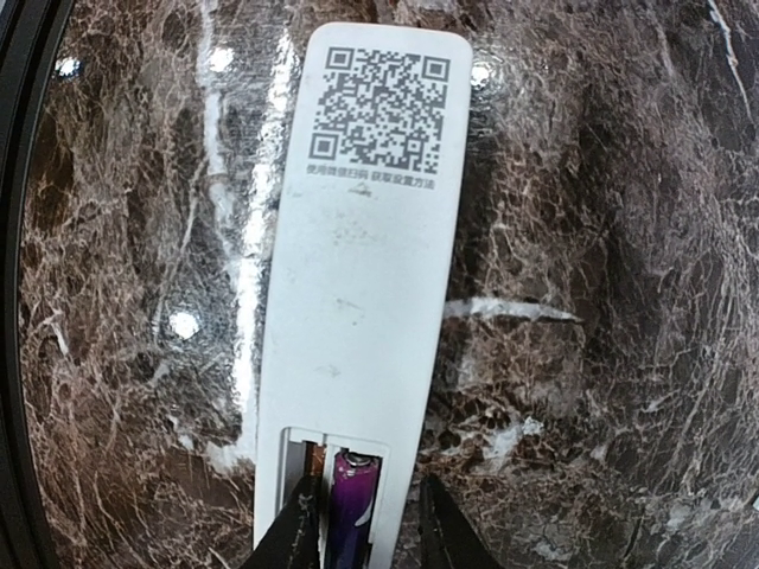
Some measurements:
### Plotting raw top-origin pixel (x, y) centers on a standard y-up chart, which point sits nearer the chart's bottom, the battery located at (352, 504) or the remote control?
The remote control.

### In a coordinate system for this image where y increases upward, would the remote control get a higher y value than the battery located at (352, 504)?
Yes.

